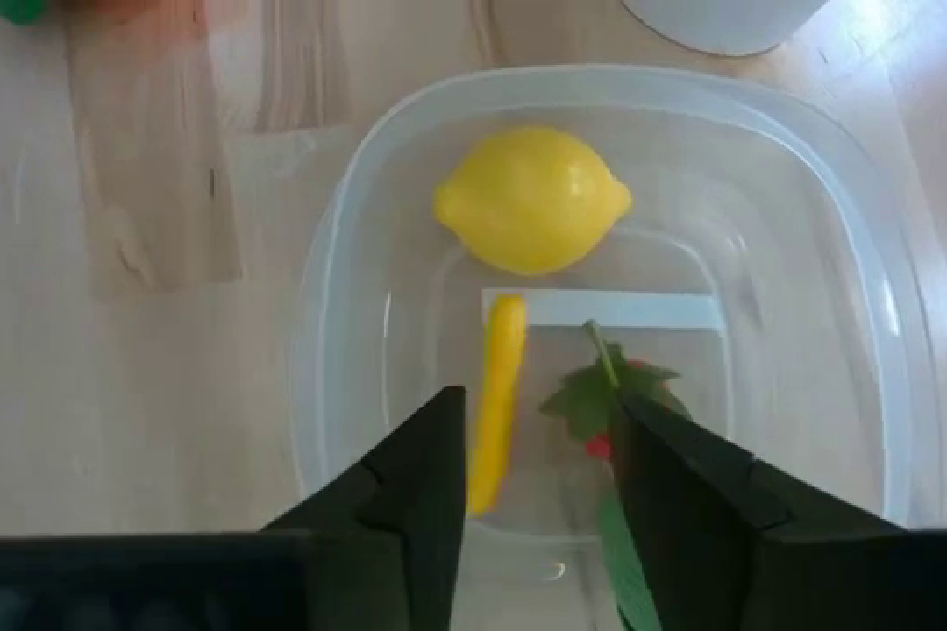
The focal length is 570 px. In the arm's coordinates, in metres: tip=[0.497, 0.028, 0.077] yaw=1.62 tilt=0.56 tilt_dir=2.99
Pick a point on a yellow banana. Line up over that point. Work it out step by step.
Yellow banana: pixel (497, 404)
Going straight down, the gripper lands at: (503, 416)
Offset right in the picture ≈ -0.002 m
Offset up in the picture ≈ 0.004 m
Picture right, in the arm's axes = (cos(yaw), sin(yaw)) = (cos(1.62), sin(1.62)) = (-0.049, 0.999)
Picture up, in the arm's axes = (-sin(yaw), cos(yaw)) = (-0.999, -0.049)
Move = offset right · picture right + offset up · picture up = -0.002 · (-0.049, 0.999) + 0.004 · (-0.999, -0.049) = (-0.004, -0.002) m
Target = tip + move = (0.497, 0.028) + (-0.004, -0.002) = (0.493, 0.026) m
Distance to move = √((-0.004)² + (-0.002)²) = 0.004 m
Lined up before the move (within 0.02 m)? 0.004 < 0.02, so yes
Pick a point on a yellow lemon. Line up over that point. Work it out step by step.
Yellow lemon: pixel (528, 198)
Going straight down, the gripper lands at: (503, 416)
Offset right in the picture ≈ 0.002 m
Offset up in the picture ≈ 0.057 m
Picture right, in the arm's axes = (cos(yaw), sin(yaw)) = (cos(1.62), sin(1.62)) = (-0.049, 0.999)
Picture up, in the arm's axes = (-sin(yaw), cos(yaw)) = (-0.999, -0.049)
Move = offset right · picture right + offset up · picture up = 0.002 · (-0.049, 0.999) + 0.057 · (-0.999, -0.049) = (-0.057, -0.001) m
Target = tip + move = (0.497, 0.028) + (-0.057, -0.001) = (0.440, 0.027) m
Distance to move = √((-0.057)² + (-0.001)²) = 0.057 m
Lined up before the move (within 0.02 m)? 0.057 ≥ 0.02, so no
